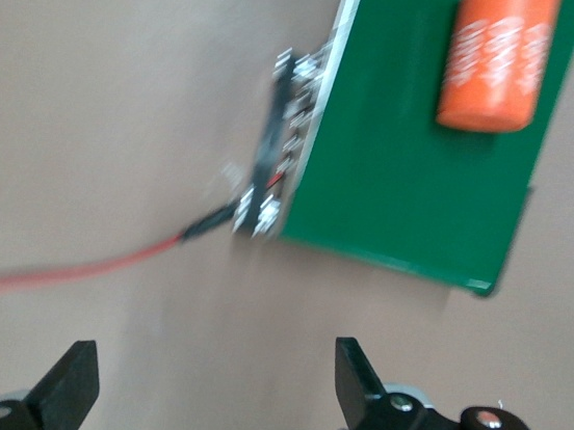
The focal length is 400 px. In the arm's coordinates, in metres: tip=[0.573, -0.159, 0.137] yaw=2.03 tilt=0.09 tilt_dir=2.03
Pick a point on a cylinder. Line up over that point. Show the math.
Cylinder: at (510, 3)
Where the gripper would land: (213, 259)
Offset right in the image ~ 0.161 m
Offset up in the image ~ 0.159 m
Image right, in the arm's axes = (cos(yaw), sin(yaw)) = (cos(2.03), sin(2.03)) = (-0.443, 0.896)
Image up, in the arm's axes = (-sin(yaw), cos(yaw)) = (-0.896, -0.443)
Move = offset right * image right + offset up * image up = 0.161 * (-0.443, 0.896) + 0.159 * (-0.896, -0.443) = (-0.214, 0.074) m
Target = tip + move = (0.573, -0.159) + (-0.214, 0.074) = (0.359, -0.085) m
Length of the move = sqrt((-0.214)**2 + 0.074**2) = 0.226 m
Lined up to begin with (within 0.02 m)? 0.226 >= 0.02, so no
